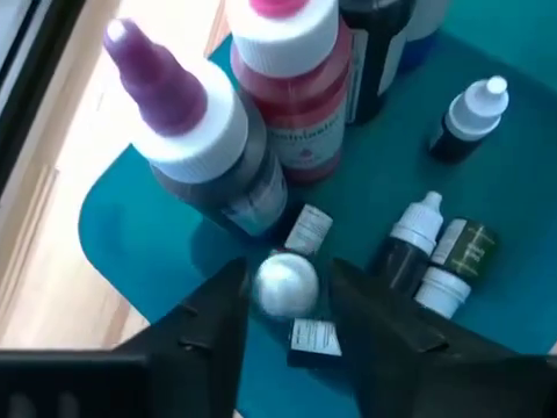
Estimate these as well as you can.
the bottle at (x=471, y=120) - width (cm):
2
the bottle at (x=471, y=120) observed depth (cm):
14
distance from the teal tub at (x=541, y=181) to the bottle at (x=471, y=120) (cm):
6
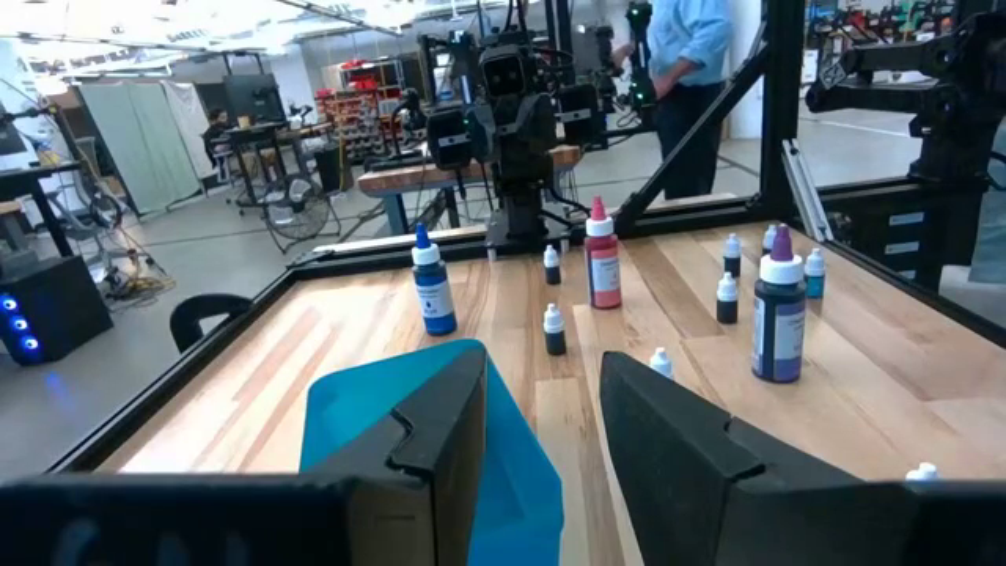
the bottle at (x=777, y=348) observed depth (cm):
38
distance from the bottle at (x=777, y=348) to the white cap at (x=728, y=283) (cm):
11
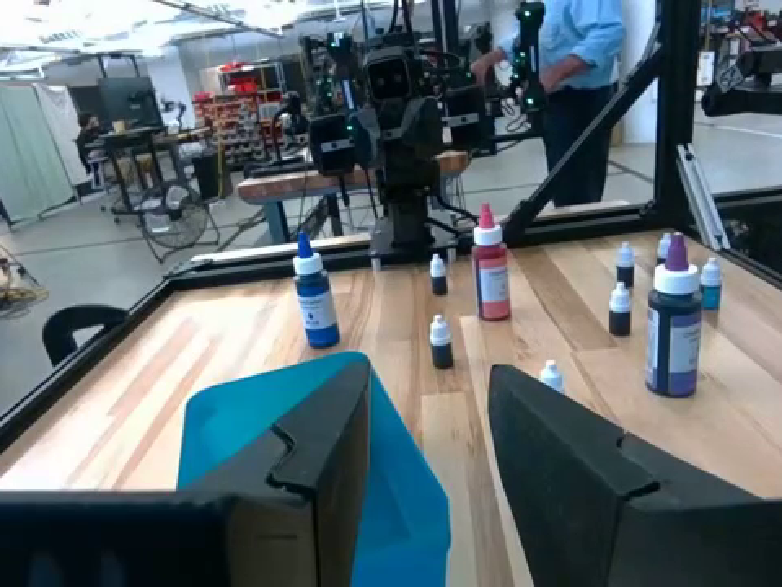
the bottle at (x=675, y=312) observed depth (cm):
37
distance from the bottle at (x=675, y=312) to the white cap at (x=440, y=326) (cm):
19
